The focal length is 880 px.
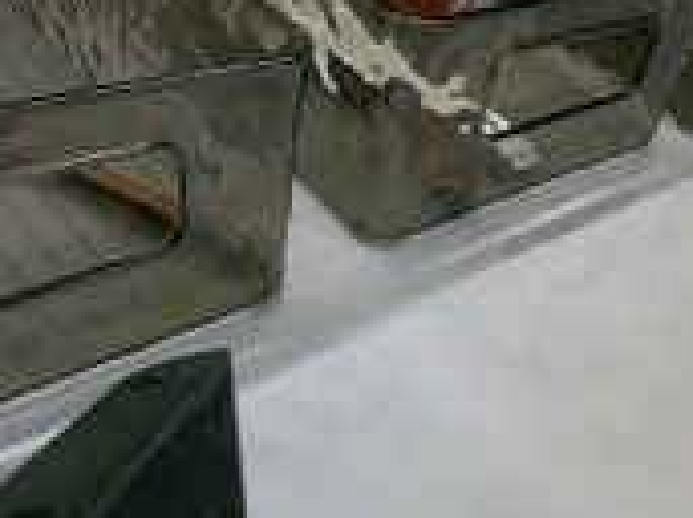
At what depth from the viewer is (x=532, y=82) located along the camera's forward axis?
37.6 centimetres

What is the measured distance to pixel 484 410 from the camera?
0.234 m

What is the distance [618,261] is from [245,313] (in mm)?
127

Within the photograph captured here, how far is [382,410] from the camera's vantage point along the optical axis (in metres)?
0.230

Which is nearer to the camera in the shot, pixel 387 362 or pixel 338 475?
pixel 338 475

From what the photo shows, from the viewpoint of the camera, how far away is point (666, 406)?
24.1cm

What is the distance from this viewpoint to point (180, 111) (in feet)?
0.649

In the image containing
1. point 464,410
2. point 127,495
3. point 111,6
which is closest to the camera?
point 127,495

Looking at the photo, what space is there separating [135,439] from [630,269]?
0.240m

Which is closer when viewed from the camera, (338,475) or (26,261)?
(338,475)

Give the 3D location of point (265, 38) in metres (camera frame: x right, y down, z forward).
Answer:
(-0.018, -0.053, 0.226)

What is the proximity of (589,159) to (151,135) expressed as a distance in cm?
18.6

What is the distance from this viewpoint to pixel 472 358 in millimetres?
249

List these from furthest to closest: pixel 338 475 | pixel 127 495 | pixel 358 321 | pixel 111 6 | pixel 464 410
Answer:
pixel 111 6 → pixel 358 321 → pixel 464 410 → pixel 338 475 → pixel 127 495

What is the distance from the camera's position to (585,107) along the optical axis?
1.009ft

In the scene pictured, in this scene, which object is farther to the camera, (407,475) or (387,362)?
(387,362)

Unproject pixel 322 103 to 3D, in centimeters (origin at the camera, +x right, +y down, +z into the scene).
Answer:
(-0.6, -4.6, 27.4)

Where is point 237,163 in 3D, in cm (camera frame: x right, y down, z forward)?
(-2.4, -2.2, 21.7)

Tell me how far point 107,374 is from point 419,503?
0.084 meters

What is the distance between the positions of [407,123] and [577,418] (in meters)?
0.095

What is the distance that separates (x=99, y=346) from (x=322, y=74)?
101 mm

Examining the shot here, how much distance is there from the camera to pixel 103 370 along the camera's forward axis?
0.230 meters

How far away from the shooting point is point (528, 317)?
0.265 metres
